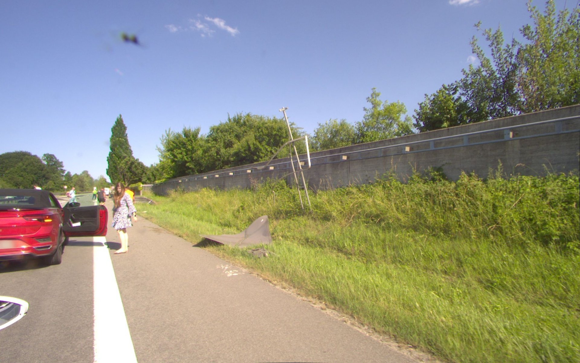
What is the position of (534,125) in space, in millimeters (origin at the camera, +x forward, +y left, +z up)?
(5879, -4849, 1173)

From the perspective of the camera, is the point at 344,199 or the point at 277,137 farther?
the point at 277,137

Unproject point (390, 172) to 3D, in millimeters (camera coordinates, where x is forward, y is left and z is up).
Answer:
(8997, -3049, 420)

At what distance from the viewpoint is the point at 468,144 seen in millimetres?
6935

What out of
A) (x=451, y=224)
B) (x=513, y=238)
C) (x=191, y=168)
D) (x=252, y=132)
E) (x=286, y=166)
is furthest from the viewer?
(x=191, y=168)

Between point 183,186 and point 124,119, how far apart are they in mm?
37861

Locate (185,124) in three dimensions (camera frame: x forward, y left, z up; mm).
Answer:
(30062, 10613, 6052)

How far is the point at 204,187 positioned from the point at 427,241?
19982mm

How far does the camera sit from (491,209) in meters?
5.82

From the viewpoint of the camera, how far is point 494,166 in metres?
6.76

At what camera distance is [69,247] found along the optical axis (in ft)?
25.9

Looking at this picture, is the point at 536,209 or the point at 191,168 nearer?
the point at 536,209

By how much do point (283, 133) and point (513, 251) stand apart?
14.1 meters

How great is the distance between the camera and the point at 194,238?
9046mm

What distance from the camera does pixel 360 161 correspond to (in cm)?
1004

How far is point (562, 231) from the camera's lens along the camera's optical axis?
15.9ft

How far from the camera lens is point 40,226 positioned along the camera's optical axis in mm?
5562

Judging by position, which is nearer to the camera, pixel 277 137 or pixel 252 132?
pixel 277 137

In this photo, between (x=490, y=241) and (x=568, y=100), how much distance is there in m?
4.04

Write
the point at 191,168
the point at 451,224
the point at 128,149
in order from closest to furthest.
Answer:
the point at 451,224 → the point at 191,168 → the point at 128,149

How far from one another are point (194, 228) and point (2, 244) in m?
5.56

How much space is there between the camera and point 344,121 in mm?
12201

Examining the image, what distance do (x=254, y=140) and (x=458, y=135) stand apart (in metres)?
13.1
